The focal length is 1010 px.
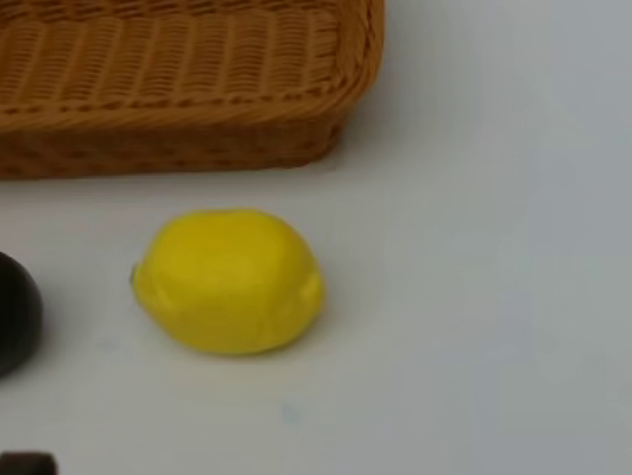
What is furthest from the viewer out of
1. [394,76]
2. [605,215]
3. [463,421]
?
[394,76]

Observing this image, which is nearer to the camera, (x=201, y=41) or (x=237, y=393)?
(x=237, y=393)

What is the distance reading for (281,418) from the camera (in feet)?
1.471

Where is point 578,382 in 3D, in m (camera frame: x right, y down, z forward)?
(0.115, 0.063, 0.438)

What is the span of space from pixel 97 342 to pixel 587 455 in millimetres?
232

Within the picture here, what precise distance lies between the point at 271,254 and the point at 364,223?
0.088 metres

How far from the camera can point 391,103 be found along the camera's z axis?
1.903 ft

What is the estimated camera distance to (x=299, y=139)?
20.74 inches

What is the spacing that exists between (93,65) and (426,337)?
29.3 cm

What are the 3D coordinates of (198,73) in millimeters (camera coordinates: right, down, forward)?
(-70, -98, 618)

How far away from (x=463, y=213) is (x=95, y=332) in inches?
7.47

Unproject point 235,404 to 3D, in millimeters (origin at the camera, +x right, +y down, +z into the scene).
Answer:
(-35, 74, 457)

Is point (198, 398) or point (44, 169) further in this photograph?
point (44, 169)

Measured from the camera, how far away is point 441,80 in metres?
0.588

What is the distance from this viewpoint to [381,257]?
0.502 meters

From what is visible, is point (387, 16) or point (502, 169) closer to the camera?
point (502, 169)

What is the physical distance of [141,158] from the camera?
0.545 metres

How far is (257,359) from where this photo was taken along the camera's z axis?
472 millimetres

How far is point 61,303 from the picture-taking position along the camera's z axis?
1.678ft

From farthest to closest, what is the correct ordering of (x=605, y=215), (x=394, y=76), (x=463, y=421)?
1. (x=394, y=76)
2. (x=605, y=215)
3. (x=463, y=421)

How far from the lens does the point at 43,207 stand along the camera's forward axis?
56.0 centimetres

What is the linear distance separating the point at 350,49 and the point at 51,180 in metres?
0.180

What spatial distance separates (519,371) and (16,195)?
0.292 meters
